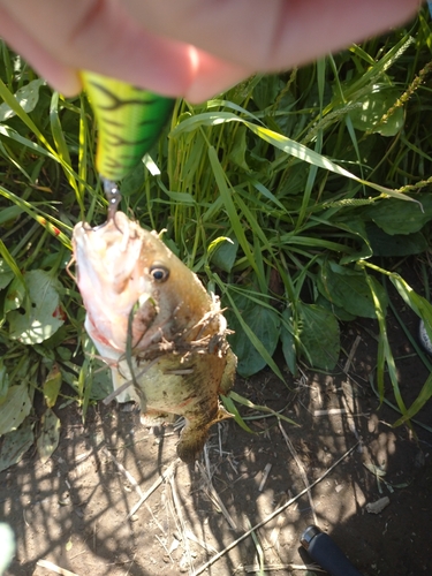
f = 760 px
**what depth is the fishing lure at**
approximately 253 mm

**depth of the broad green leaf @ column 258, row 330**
approximately 602 mm

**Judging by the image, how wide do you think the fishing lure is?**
approximately 21 mm

